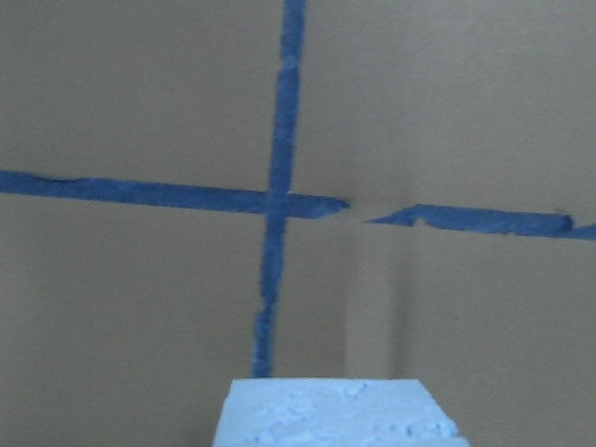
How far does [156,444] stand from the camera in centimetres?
23.0

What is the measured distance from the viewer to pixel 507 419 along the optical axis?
231 millimetres

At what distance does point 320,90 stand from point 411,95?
0.040 meters

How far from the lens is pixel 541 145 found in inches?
9.11

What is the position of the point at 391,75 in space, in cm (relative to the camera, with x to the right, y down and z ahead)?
(4.0, -6.4, 23.1)

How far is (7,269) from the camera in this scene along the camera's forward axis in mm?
230

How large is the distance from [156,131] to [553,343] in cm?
19.5

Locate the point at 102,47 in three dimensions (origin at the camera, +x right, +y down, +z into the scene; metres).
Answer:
(-0.086, -0.078, 0.230)

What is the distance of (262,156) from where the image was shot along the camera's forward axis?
23.1 cm

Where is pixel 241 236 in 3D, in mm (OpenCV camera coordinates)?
(-25, 6, 231)

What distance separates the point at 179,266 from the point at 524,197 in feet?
0.500

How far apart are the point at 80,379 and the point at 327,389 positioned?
0.408 ft

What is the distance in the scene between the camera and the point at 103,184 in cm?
23.0

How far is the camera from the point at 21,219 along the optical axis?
0.755 ft

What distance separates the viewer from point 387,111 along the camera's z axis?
231mm

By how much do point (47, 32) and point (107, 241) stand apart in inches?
3.80

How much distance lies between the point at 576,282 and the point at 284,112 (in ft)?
0.477

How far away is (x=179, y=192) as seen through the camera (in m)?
0.230
